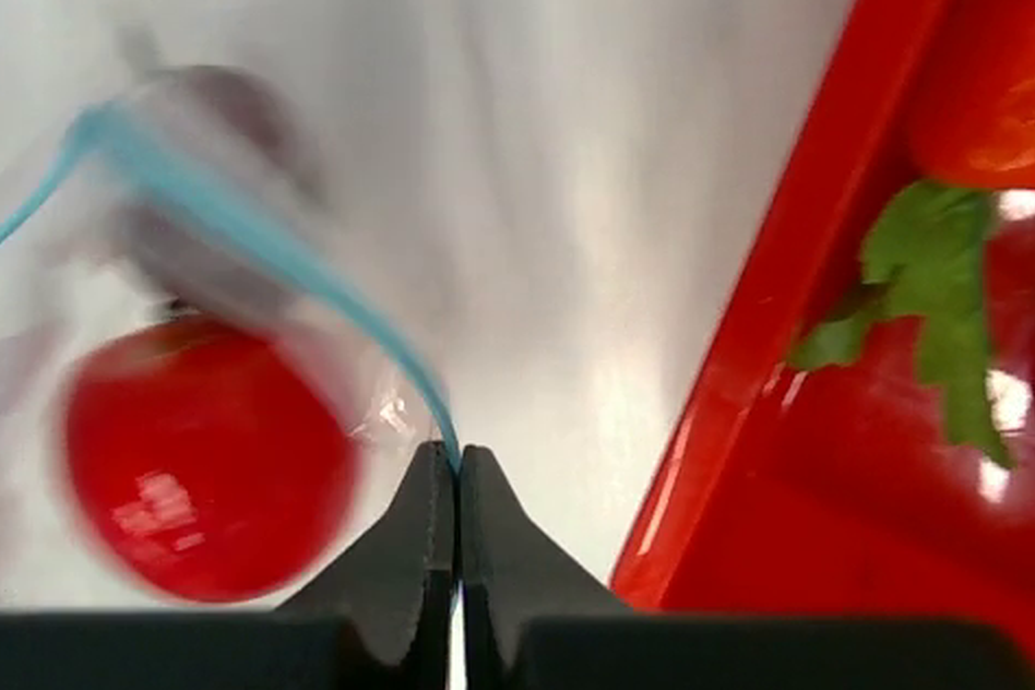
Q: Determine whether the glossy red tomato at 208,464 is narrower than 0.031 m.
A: no
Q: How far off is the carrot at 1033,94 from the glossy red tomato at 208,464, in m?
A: 0.185
